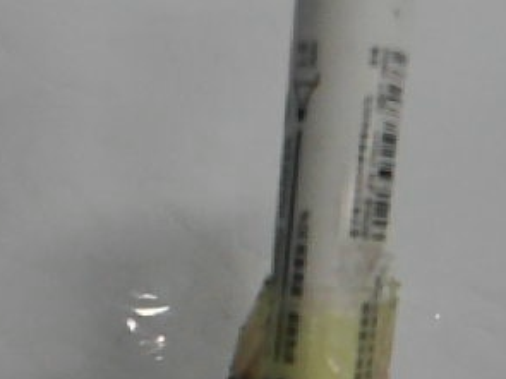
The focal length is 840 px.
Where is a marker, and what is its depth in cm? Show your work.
Location: (340, 208)
Opposite edges: (243, 322), (393, 339)
Size in pixels = √((393 − 243)² + (339 − 322)²) = 151 px
Physical size ≈ 1.9 cm
Distance = focal length × physical size ÷ size in pixels = 840 × 1.9 ÷ 151 = 10.6 cm
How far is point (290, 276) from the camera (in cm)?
10.1
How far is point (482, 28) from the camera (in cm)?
17.6
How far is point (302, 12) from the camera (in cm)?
9.9
